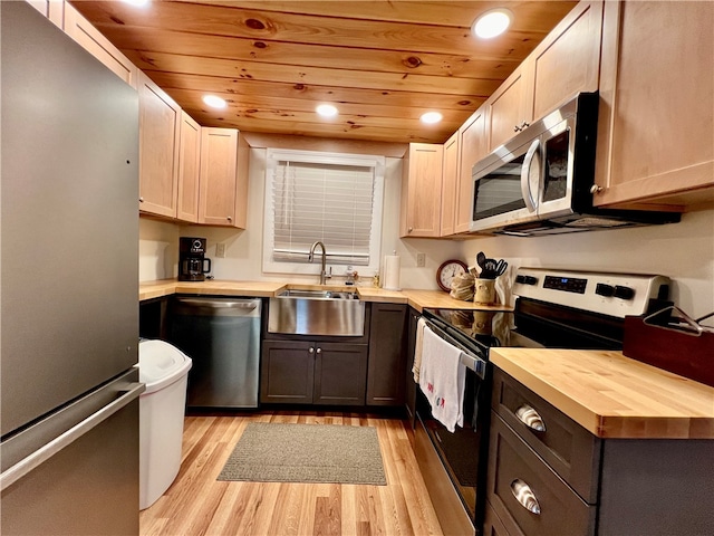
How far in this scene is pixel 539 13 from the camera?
51.8 inches

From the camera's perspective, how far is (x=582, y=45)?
1056 mm

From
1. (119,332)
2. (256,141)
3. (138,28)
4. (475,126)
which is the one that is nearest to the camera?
(119,332)

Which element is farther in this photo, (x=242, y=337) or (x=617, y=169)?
(x=242, y=337)

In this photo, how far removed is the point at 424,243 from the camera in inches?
117

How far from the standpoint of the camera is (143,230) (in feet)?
7.52

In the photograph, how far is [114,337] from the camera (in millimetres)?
960

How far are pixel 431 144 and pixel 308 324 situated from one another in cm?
174

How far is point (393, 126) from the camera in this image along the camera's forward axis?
251cm

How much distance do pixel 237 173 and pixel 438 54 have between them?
5.57 feet

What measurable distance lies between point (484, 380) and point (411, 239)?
2022 millimetres

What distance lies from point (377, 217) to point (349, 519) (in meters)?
2.20

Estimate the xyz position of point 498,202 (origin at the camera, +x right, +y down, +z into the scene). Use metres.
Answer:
(0.68, -0.32, 1.56)

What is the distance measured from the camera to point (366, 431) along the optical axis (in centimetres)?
219

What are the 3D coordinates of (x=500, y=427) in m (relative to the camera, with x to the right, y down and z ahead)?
(0.42, 0.47, 0.96)

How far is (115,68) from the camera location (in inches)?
59.1

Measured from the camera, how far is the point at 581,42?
1.06 meters

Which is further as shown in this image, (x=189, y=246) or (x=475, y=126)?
(x=189, y=246)

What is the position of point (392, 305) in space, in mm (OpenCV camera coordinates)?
(253, 269, 2320)

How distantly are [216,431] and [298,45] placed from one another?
7.60 feet

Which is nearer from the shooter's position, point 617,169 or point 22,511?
point 22,511

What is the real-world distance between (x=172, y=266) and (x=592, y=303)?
294cm

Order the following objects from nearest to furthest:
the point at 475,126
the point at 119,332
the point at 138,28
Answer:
1. the point at 119,332
2. the point at 138,28
3. the point at 475,126
